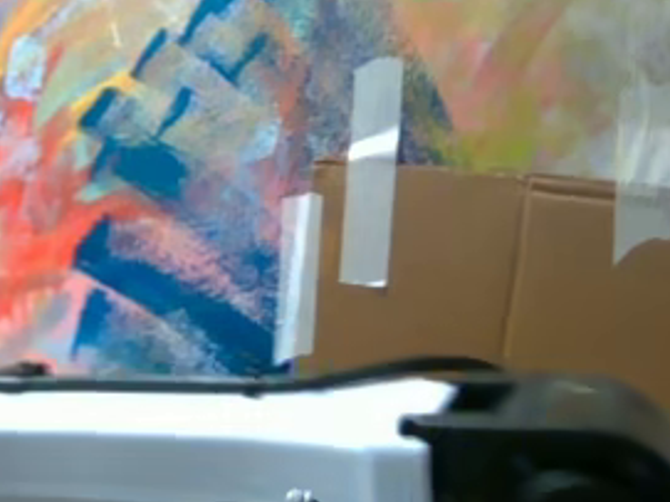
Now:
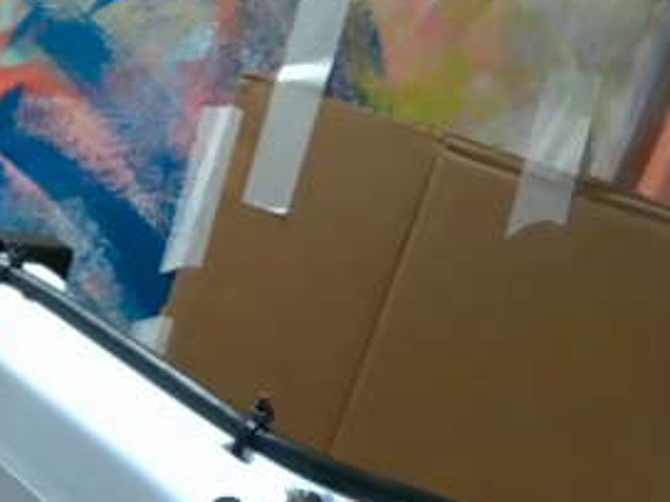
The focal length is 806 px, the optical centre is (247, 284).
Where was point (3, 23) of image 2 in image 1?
[80, 161]
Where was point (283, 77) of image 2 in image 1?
[353, 155]
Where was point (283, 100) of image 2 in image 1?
[358, 176]
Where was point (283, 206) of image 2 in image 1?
[380, 279]
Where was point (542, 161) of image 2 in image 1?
[634, 181]
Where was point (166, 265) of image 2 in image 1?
[279, 358]
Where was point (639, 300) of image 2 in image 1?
out of view
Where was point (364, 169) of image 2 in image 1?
[453, 226]
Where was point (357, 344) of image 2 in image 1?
hidden
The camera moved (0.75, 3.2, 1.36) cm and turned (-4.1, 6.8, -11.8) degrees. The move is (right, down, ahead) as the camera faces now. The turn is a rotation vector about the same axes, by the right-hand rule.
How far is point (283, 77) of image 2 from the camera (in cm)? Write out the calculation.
In image 1: (353, 155)
Lens distortion: small
Corrected for the turn = (353, 155) rotated by (4.1, -6.8, 11.8) degrees = (288, 112)
Disparity in y = 112 − 77 = 35 px
Pixels from centre = 112 − 284 = -172 px
Depth = (focal length × move down − pixels from centre × move ahead) / disparity = (806 × 3.2 − (-172) × 1.36) / 35 = (2579.2 − (-233.92)) / 35 = 2813.12 / 35 = 80.4 cm
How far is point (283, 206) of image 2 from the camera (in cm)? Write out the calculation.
In image 1: (380, 279)
Lens distortion: small
Corrected for the turn = (380, 279) rotated by (4.1, -6.8, 11.8) degrees = (288, 239)
Disparity in y = 239 − 206 = 33 px
Pixels from centre = 239 − 284 = -45 px
Depth = (focal length × move down − pixels from centre × move ahead) / disparity = (806 × 3.2 − (-45) × 1.36) / 33 = (2579.2 − (-61.2)) / 33 = 2640.4 / 33 = 80.0 cm
